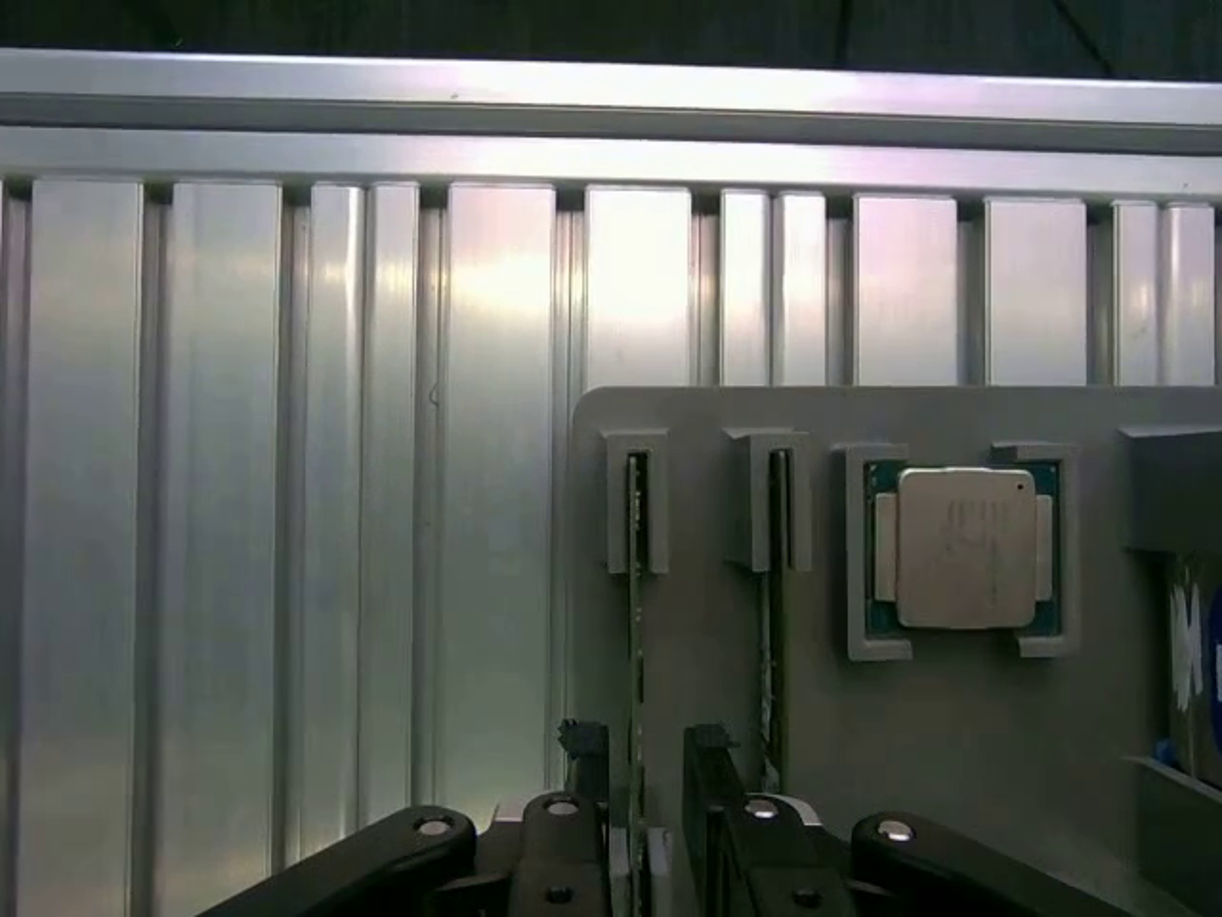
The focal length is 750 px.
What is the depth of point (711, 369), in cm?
22.1
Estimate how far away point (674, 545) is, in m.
0.210
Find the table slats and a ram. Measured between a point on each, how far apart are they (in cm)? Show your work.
Table slats: at (499, 287), depth ≈ 21.9 cm
Ram: at (638, 572), depth ≈ 19.4 cm
Gap across the image ≈ 8.9 cm
Depth gap = 21.9 − 19.4 = 2.5 cm
Distance = √(gap across the image² + depth gap²) = √(8.9² + 2.5²) = 9.2 cm
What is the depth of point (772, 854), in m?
0.093
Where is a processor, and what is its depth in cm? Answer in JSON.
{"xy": [965, 549], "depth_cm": 20.0}
